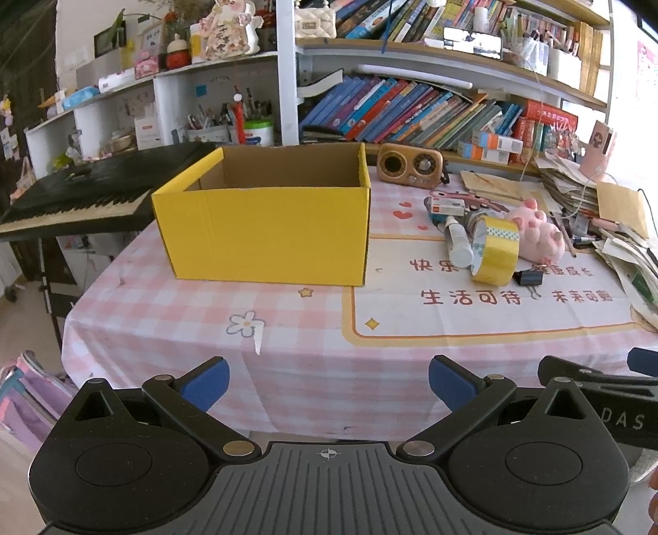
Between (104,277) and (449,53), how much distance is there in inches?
33.56

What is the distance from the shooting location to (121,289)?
34.5 cm

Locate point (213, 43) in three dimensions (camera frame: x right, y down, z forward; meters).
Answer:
(-0.289, -0.595, 0.540)

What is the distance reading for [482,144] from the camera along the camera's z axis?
2.247ft

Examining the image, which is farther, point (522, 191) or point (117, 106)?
point (117, 106)

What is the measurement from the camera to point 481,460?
0.052m

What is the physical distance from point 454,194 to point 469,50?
1.321 feet

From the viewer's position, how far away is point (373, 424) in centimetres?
33.8

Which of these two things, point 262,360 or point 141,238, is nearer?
point 262,360

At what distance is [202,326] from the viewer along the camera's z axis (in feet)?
0.981

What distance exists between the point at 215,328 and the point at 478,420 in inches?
10.94

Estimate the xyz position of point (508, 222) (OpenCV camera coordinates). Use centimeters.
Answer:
(21.2, -7.4, 31.7)

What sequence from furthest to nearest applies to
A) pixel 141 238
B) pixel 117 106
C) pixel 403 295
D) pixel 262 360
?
1. pixel 117 106
2. pixel 141 238
3. pixel 403 295
4. pixel 262 360

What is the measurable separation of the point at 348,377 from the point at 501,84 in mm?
959

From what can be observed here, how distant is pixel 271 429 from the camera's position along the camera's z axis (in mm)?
355

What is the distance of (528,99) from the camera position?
649 millimetres

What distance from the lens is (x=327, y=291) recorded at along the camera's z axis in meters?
0.344

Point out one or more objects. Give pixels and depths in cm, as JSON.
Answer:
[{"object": "counter", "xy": [288, 329], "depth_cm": 29.8}, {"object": "box", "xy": [263, 231], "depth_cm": 31.1}]
